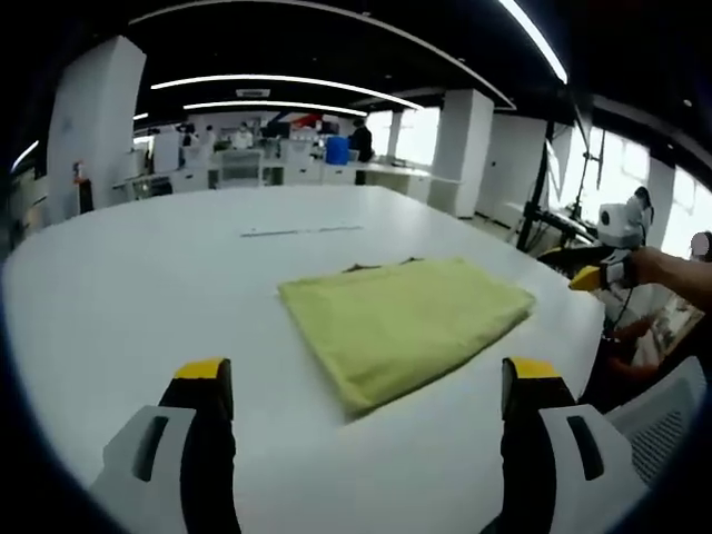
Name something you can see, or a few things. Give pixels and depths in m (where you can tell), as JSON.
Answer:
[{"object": "table", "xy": [145, 290]}, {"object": "folded garment", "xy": [406, 323], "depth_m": 0.278}]

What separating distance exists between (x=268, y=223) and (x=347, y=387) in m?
0.463

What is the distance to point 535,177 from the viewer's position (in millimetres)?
3580

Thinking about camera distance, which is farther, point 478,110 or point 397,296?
point 478,110

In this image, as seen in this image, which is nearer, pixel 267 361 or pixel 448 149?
pixel 267 361

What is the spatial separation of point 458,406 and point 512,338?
151 mm

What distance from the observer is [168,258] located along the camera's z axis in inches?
12.63

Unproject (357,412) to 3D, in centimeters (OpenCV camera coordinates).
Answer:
(-0.7, 12.6, 16.8)

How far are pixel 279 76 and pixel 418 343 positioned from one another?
5276 millimetres

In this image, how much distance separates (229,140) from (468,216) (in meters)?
6.008

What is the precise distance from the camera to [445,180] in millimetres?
3479

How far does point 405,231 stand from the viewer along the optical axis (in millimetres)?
606

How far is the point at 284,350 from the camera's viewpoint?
21.8 centimetres

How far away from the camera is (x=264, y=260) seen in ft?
1.224

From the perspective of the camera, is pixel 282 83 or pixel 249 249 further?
pixel 282 83

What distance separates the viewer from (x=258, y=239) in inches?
17.50

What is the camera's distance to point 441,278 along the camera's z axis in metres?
0.388

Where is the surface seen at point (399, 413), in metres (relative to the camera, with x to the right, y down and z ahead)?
(0.029, 0.131, 0.172)
